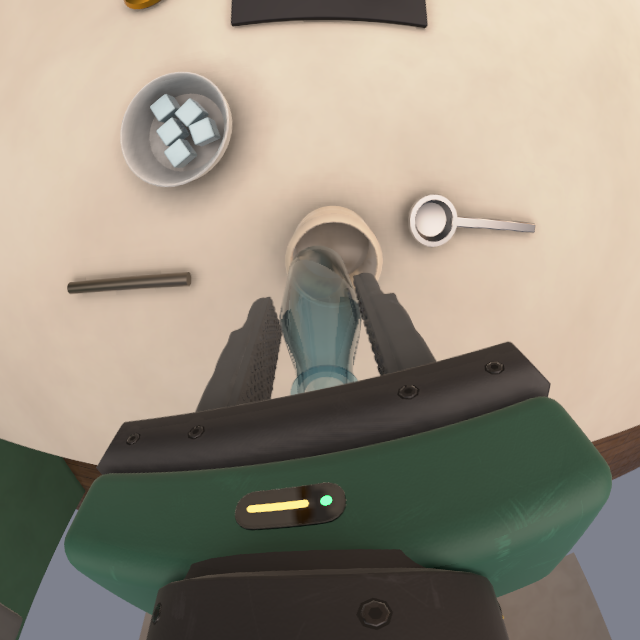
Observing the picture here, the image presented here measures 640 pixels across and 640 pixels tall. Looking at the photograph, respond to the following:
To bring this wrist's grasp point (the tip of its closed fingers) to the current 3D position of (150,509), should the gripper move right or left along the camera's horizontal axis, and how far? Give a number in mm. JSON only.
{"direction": "left", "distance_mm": 31}

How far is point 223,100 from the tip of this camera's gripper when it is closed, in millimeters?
209

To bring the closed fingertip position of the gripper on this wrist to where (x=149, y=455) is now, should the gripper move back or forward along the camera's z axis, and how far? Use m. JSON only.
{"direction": "back", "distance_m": 0.119}

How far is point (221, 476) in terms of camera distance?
0.057 m

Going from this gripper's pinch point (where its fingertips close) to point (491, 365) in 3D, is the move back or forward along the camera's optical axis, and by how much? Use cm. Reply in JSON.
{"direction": "back", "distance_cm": 11.9}

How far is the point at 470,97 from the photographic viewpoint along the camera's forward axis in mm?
264

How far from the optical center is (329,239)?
0.330m

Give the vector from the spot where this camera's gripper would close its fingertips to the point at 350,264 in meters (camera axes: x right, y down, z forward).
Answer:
(0.034, -0.050, 0.156)

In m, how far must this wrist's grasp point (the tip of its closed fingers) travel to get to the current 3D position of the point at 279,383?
0.248

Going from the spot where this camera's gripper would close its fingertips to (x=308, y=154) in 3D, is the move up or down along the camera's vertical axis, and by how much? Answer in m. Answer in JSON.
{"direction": "up", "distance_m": 0.155}

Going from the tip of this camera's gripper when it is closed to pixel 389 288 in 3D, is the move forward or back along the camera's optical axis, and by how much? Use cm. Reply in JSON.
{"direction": "forward", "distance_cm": 17.2}

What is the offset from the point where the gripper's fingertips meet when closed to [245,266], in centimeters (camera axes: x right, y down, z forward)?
(-7.9, -4.9, 15.9)

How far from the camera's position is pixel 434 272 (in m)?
0.350

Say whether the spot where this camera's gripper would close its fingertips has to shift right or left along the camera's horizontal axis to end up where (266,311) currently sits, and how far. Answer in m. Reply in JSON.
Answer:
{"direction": "left", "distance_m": 0.025}

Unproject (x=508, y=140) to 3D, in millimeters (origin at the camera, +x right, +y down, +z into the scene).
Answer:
(209, -199, 282)

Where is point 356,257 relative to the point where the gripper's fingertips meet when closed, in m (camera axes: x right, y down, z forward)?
(0.040, -0.057, 0.152)

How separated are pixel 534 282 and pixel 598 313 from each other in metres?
0.160

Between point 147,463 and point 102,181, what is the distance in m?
0.365

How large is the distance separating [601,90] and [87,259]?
705 millimetres

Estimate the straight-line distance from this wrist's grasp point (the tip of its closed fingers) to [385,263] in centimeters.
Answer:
18.3
